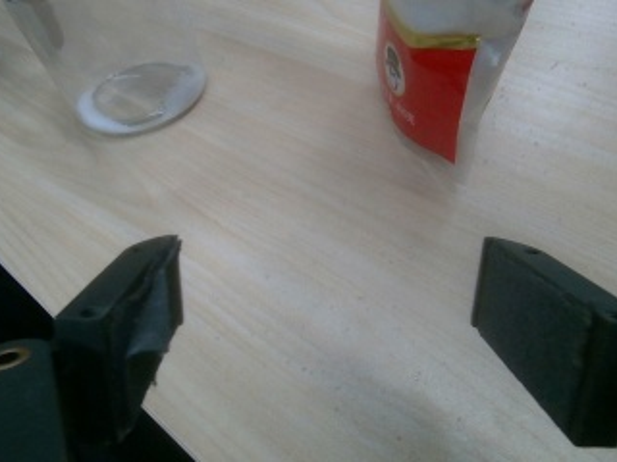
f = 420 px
Prompt: depth from camera for point (367, 291)
Response: approx. 16.1 cm

Prompt: Estimate the real-world distance between point (187, 443) and point (583, 25).
Response: approx. 29.7 cm

Prompt: Please tell me the depth of point (110, 185) as seen from the camera.
Response: approx. 20.7 cm

Prompt: Looking at this photo, what's the depth of point (143, 355)?
Response: approx. 7.6 cm

Prompt: What is the distance between the camera and point (583, 25)?
Response: approx. 24.9 cm

Prompt: Point (367, 291) from point (321, 409), distance?
Response: approx. 4.6 cm

Prompt: Would point (321, 409) be more than 7.8 cm from the camera in this shot?
Response: yes

Prompt: What's the range from the camera to point (448, 378)?
Response: approx. 13.9 cm

